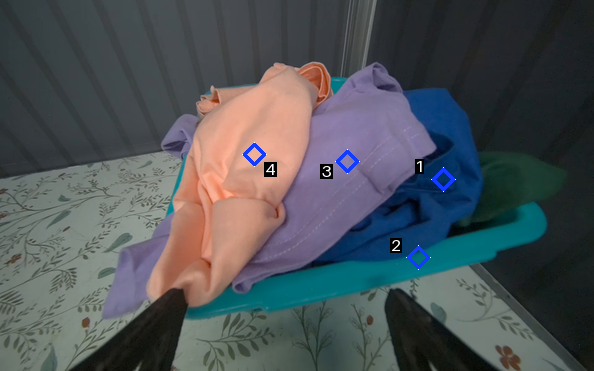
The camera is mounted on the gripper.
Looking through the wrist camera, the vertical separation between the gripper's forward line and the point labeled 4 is 4.0 cm up.
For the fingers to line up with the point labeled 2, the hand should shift 7.7 cm to the right.
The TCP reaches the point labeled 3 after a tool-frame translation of 3.9 cm to the right, 4.0 cm up and 5.8 cm forward.
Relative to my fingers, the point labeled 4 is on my left.
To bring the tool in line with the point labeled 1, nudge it right.
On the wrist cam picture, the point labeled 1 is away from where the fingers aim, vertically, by 2.5 cm up.
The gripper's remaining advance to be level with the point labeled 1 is 6.4 cm.
